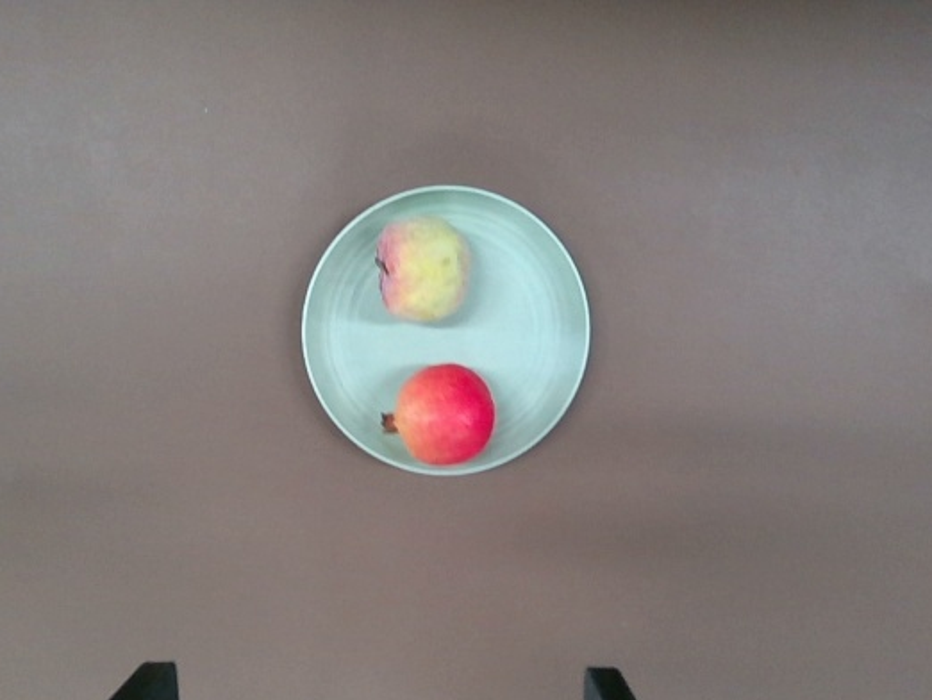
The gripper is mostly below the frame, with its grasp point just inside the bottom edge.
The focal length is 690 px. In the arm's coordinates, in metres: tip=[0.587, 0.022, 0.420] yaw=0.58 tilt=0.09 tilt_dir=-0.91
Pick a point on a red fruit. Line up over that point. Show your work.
Red fruit: at (441, 418)
Spot straight below the gripper: (410, 408)
Offset right in the image ≈ 0.024 m
Offset up in the image ≈ -0.006 m
Image right, in the arm's axes = (cos(yaw), sin(yaw)) = (cos(0.58), sin(0.58)) = (0.836, 0.548)
Image up, in the arm's axes = (-sin(yaw), cos(yaw)) = (-0.548, 0.836)
Move = offset right × image right + offset up × image up = 0.024 × (0.836, 0.548) + (-0.006) × (-0.548, 0.836) = (0.023, 0.008) m
New position = tip + move = (0.587, 0.022) + (0.023, 0.008) = (0.610, 0.030) m
Length of the move = √(0.023² + 0.008²) = 0.024 m
Lined up before the move (within 0.02 m)? 0.024 ≥ 0.02, so no
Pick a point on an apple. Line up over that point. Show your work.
Apple: at (422, 250)
Spot straight below the gripper: (410, 408)
Offset right in the image ≈ 0.011 m
Offset up in the image ≈ 0.115 m
Image right, in the arm's axes = (cos(yaw), sin(yaw)) = (cos(0.58), sin(0.58)) = (0.836, 0.548)
Image up, in the arm's axes = (-sin(yaw), cos(yaw)) = (-0.548, 0.836)
Move = offset right × image right + offset up × image up = 0.011 × (0.836, 0.548) + 0.115 × (-0.548, 0.836) = (-0.054, 0.102) m
New position = tip + move = (0.587, 0.022) + (-0.054, 0.102) = (0.533, 0.124) m
Length of the move = √((-0.054)² + 0.102²) = 0.115 m
Lined up before the move (within 0.02 m)? 0.115 ≥ 0.02, so no
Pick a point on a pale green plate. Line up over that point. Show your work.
Pale green plate: at (522, 329)
Spot straight below the gripper: (410, 408)
Offset right in the image ≈ 0.092 m
Offset up in the image ≈ 0.056 m
Image right, in the arm's axes = (cos(yaw), sin(yaw)) = (cos(0.58), sin(0.58)) = (0.836, 0.548)
Image up, in the arm's axes = (-sin(yaw), cos(yaw)) = (-0.548, 0.836)
Move = offset right × image right + offset up × image up = 0.092 × (0.836, 0.548) + 0.056 × (-0.548, 0.836) = (0.046, 0.097) m
New position = tip + move = (0.587, 0.022) + (0.046, 0.097) = (0.633, 0.119) m
Length of the move = √(0.046² + 0.097²) = 0.107 m
Lined up before the move (within 0.02 m)? 0.107 ≥ 0.02, so no
